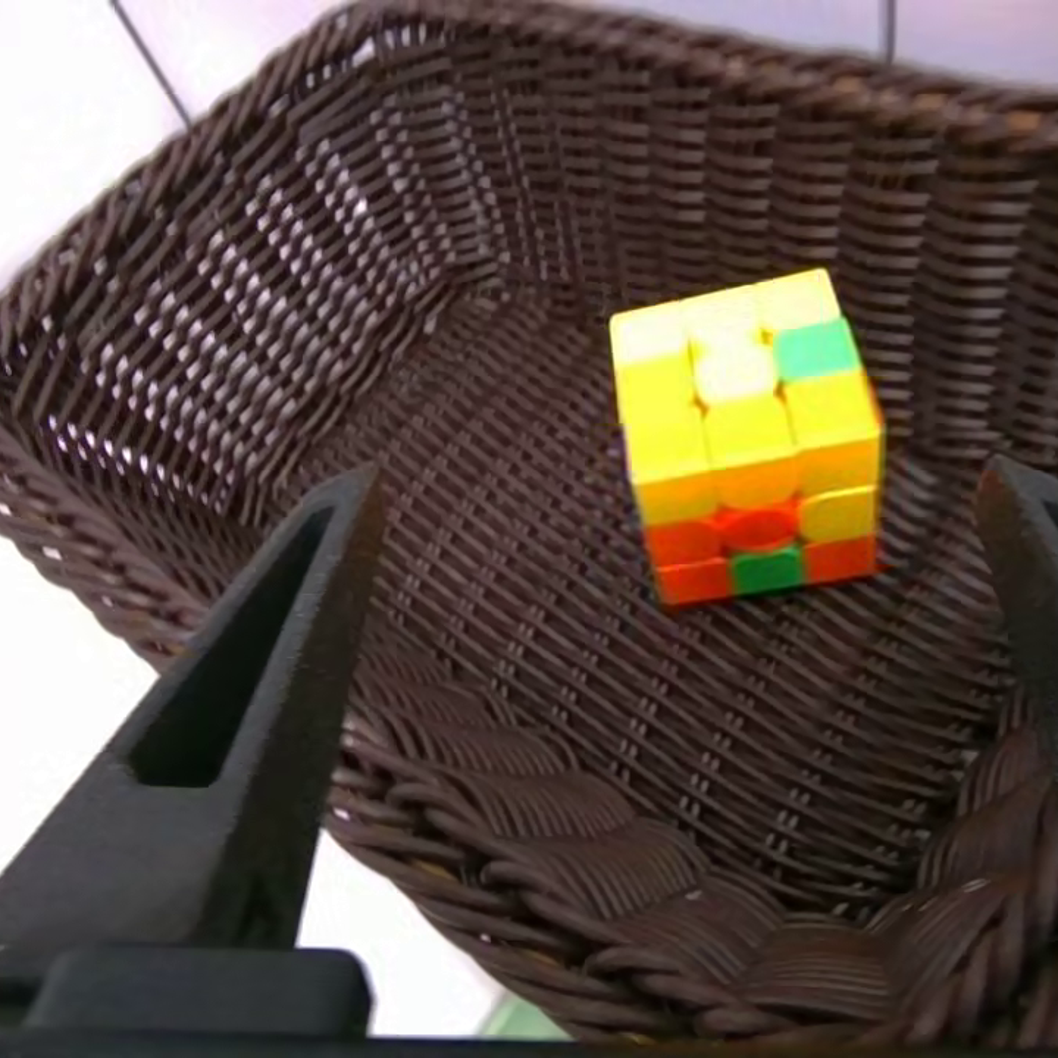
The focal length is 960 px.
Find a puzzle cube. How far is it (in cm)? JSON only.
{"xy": [751, 420], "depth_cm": 21.9}
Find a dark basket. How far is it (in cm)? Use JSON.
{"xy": [706, 805], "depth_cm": 23.2}
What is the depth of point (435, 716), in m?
0.22
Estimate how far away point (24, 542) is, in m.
0.21
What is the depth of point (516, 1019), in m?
0.23
